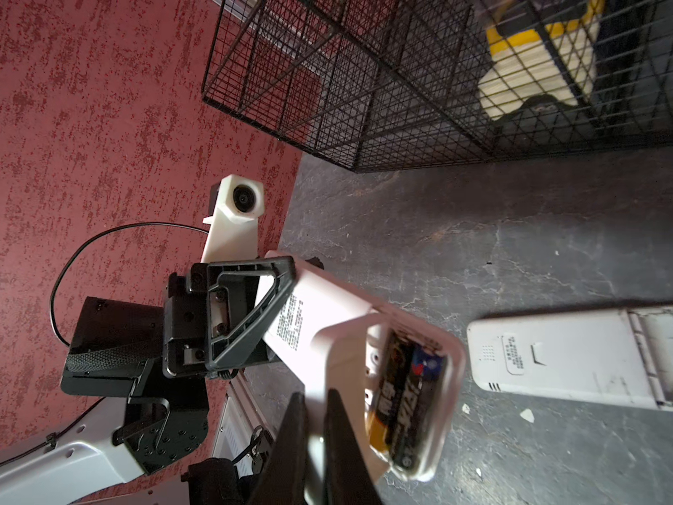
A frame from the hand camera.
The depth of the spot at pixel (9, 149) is 40.4 centimeters.
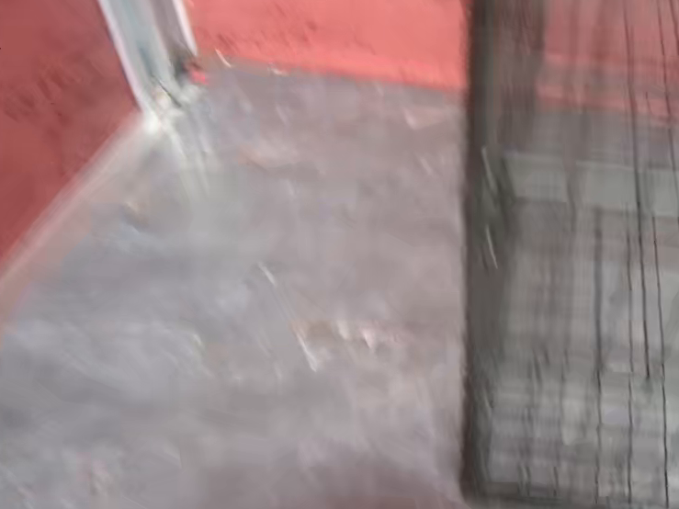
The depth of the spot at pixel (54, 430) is 28.2 centimeters.
